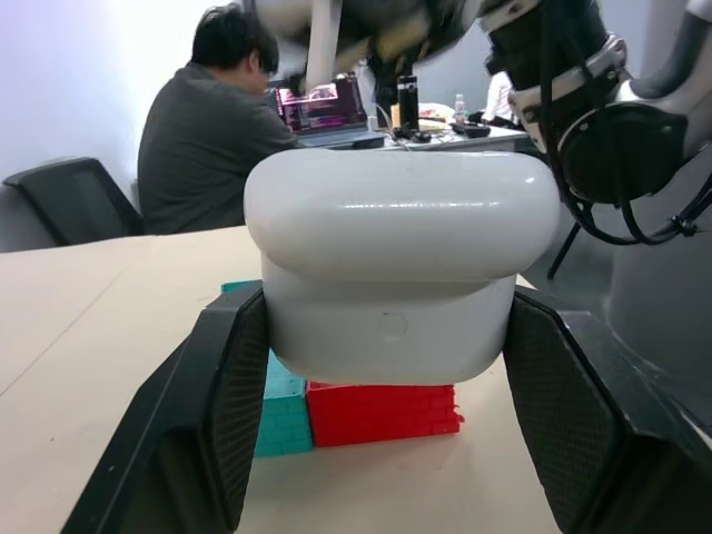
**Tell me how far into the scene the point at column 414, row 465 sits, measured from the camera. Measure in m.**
about 0.210 m

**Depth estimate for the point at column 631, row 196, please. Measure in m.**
about 0.281 m

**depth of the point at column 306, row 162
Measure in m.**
about 0.078 m

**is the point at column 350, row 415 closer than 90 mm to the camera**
no

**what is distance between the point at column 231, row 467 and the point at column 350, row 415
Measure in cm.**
about 14.6 cm

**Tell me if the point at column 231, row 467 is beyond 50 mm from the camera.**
yes

